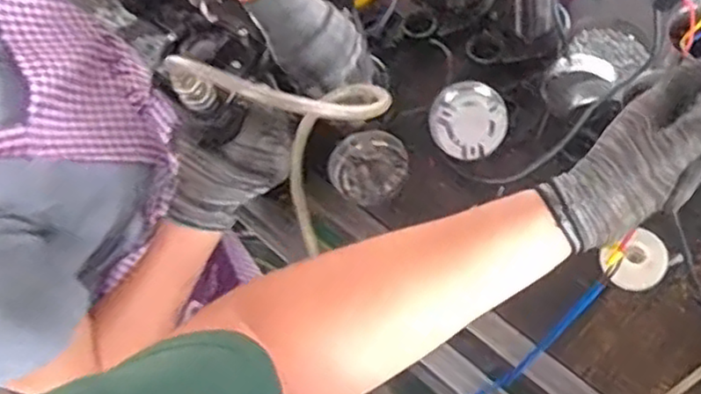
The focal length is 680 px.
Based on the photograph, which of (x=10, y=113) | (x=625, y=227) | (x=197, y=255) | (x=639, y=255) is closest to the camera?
(x=625, y=227)

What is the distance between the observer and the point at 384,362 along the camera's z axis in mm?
474

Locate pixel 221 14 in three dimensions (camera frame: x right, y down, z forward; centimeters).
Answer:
(-14.0, -21.0, 83.3)

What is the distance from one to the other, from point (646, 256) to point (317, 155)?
45.2 cm

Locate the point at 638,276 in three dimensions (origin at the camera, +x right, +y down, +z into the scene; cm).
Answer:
(35.4, 9.9, 78.6)

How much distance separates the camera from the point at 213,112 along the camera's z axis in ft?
1.91

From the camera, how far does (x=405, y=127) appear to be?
3.189 ft

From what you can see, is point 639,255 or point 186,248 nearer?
point 186,248

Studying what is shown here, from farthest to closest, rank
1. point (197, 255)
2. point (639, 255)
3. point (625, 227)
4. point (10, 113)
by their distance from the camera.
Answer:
point (639, 255) → point (197, 255) → point (10, 113) → point (625, 227)

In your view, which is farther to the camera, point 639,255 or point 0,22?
point 639,255

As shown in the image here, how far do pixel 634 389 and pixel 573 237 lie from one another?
38.3 cm

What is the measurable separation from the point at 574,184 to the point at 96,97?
45.7cm

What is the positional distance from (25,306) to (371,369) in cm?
29.5

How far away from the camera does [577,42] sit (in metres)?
0.96

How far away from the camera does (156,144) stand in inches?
28.71

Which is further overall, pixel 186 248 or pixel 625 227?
pixel 186 248

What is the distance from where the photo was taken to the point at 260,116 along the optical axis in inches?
24.49

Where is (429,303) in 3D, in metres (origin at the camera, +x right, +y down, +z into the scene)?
(0.056, 0.073, 0.463)

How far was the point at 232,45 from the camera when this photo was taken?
772 mm

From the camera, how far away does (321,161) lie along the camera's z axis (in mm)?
955

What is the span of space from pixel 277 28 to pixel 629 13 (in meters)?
0.53

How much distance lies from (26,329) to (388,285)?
31.7cm

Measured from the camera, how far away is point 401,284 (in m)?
0.46
